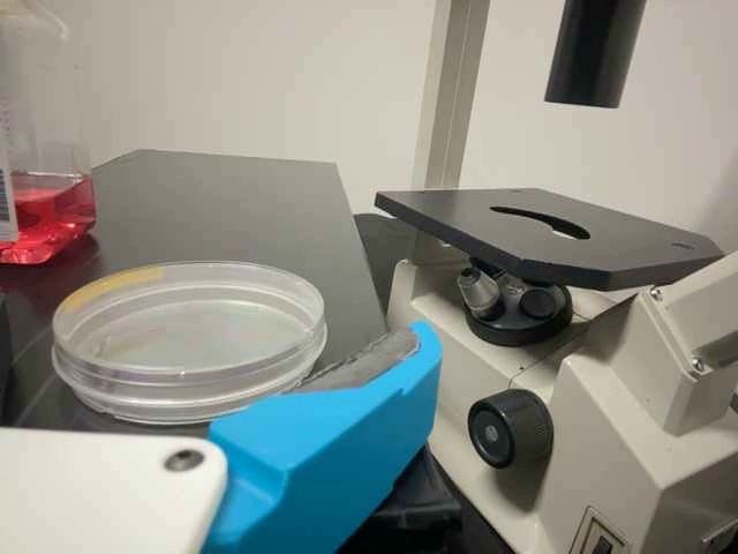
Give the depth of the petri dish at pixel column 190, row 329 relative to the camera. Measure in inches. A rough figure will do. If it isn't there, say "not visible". 8in
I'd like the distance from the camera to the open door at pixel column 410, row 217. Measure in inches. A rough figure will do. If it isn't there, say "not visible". not visible
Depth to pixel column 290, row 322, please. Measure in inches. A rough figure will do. 9in
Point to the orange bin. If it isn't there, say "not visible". not visible
